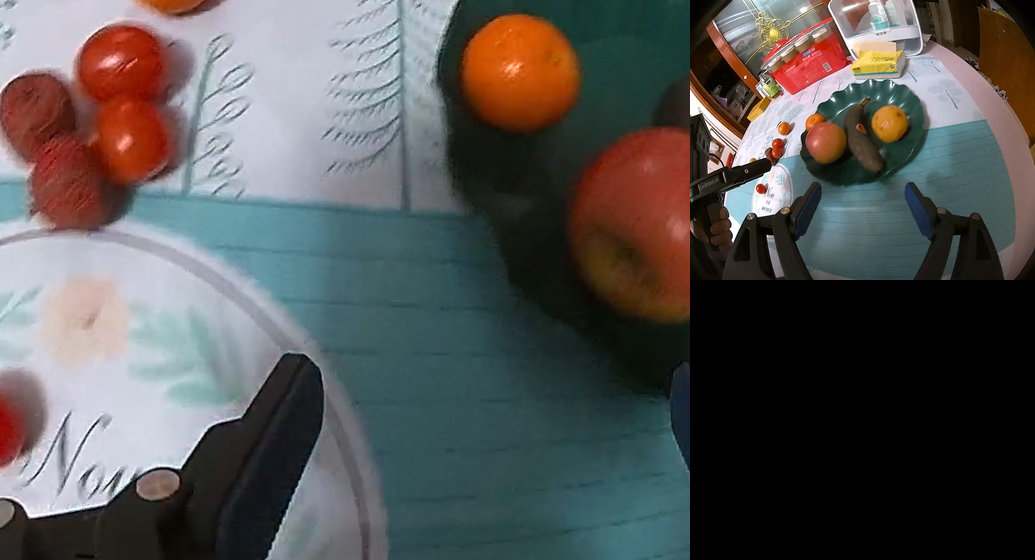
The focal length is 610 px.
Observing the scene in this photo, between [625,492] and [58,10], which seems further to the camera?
[58,10]

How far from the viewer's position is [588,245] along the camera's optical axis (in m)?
0.188

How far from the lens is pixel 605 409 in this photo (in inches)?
8.15

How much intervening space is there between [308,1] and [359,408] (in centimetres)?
16.7

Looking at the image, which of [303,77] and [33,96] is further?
[303,77]

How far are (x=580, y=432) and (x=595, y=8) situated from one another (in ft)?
0.653

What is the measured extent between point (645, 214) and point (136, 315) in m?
0.166

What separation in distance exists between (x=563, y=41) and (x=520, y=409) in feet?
0.446

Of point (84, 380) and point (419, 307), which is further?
point (419, 307)

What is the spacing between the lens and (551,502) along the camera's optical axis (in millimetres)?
194

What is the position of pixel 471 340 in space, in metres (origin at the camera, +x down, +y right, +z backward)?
(0.022, 0.044, -0.208)

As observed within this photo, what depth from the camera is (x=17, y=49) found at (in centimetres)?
21.4

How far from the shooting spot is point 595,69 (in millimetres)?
248

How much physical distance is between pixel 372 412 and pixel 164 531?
4.92 inches

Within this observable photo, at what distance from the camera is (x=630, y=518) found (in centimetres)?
19.5

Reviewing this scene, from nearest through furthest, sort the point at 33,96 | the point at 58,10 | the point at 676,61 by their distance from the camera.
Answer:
the point at 33,96 < the point at 58,10 < the point at 676,61

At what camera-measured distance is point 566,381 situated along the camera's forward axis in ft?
0.682

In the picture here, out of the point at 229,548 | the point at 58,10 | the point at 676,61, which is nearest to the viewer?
the point at 229,548

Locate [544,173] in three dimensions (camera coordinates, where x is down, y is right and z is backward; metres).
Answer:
(-0.041, 0.077, -0.222)

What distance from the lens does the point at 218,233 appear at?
207mm

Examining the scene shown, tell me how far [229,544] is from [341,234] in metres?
0.146

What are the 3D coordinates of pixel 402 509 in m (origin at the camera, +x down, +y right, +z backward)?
(0.075, 0.016, -0.188)

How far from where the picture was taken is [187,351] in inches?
7.64
